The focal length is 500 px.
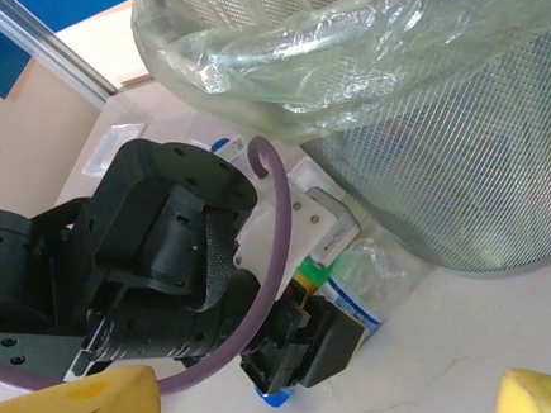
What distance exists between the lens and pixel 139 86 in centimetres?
91.4

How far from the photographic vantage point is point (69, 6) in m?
0.84

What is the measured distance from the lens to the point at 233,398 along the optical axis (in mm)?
462

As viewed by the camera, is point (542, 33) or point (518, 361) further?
point (518, 361)

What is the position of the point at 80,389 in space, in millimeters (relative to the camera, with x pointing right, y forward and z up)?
(-32, 84, -30)

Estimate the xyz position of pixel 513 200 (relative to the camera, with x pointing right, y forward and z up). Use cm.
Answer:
(14.2, 28.6, 0.3)

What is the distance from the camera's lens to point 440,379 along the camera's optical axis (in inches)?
14.31

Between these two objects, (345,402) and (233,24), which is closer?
(233,24)

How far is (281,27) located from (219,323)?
17.8 cm

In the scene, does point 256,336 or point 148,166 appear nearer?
point 148,166

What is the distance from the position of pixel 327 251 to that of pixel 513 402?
0.790 feet

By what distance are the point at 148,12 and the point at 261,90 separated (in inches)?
3.47

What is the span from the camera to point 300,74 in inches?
7.68

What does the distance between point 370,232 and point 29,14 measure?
739 mm

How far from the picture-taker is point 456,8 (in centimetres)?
15.8

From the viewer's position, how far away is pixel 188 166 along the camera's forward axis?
24.6cm

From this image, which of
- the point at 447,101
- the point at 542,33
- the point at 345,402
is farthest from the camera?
the point at 345,402

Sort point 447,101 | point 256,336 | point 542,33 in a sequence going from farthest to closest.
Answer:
point 256,336 → point 447,101 → point 542,33

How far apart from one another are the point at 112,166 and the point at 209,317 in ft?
0.33

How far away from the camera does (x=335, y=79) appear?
19.4 cm

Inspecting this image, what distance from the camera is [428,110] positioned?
21.9 cm

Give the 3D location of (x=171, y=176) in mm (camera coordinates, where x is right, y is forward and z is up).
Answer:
(-47, 231, 13)

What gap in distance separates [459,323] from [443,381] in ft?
0.15
